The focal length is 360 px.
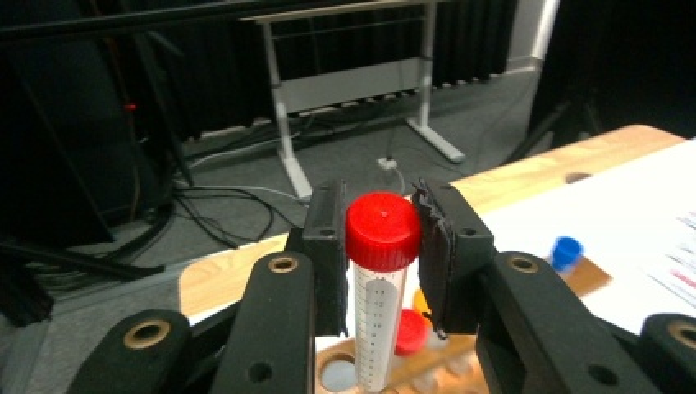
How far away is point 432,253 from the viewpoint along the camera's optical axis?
0.086 metres

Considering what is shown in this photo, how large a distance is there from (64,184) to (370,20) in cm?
156.3

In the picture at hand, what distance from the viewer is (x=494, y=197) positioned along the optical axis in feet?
1.612

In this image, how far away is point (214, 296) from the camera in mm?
381

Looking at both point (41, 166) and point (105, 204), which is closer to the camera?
point (41, 166)

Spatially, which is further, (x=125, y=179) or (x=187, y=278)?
(x=125, y=179)

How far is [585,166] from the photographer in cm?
54.2

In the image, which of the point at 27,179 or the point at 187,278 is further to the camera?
the point at 27,179

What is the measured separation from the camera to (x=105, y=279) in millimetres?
1216

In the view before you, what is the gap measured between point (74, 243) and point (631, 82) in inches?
77.93

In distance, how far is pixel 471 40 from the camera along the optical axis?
2327 millimetres

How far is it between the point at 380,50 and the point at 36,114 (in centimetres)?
159.3

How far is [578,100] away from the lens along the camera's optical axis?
1413 mm

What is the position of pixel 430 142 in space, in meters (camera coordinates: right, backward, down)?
(0.423, -1.828, -0.286)

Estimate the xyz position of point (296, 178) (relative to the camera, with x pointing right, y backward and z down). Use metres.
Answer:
(-0.235, -1.615, -0.089)

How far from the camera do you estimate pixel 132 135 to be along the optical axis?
1196mm

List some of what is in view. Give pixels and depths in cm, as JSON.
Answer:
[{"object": "red-capped tube", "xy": [380, 284], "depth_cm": 9.8}]

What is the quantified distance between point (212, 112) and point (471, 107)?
154.8 cm
